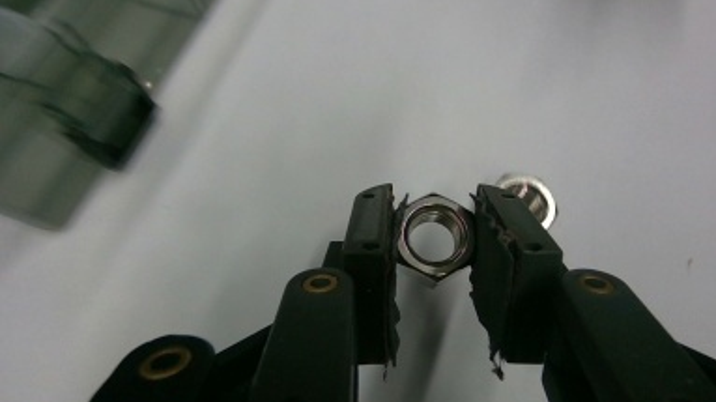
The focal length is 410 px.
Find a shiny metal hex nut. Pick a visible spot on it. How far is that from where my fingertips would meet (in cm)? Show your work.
Where the fingertips would meet: at (431, 233), depth: about 11.4 cm
Shiny metal hex nut: at (432, 210), depth: about 11.0 cm
Forward = object depth - fingertip depth = 11.0 - 11.4 = -0.4 cm
Right of the fingertips: about 0.0 cm
Down from the fingertips: about -0.6 cm
Straight-line distance = sqrt(forward^2 + right^2 + down^2) = sqrt((-0.4)^2 + 0.0^2 + (-0.6)^2) = 0.7 cm
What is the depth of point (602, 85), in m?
0.154
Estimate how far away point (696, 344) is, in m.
0.121
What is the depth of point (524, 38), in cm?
16.2
